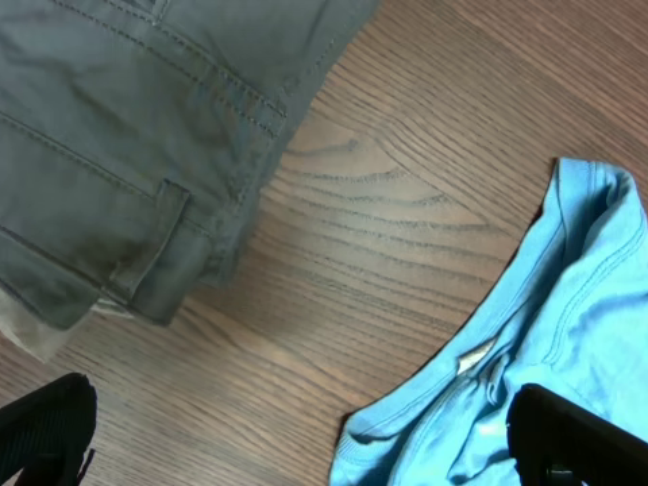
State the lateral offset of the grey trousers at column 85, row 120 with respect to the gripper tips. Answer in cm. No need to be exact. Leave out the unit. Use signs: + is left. 8
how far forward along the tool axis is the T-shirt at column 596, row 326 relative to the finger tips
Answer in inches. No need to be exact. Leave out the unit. 5
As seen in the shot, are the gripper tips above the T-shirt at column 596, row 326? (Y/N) N
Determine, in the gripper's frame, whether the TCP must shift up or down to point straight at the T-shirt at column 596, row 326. down
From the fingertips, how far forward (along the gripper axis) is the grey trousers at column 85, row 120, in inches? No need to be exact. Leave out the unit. 3
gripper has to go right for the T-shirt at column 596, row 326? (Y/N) Y
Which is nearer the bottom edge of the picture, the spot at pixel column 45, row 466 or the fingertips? the spot at pixel column 45, row 466
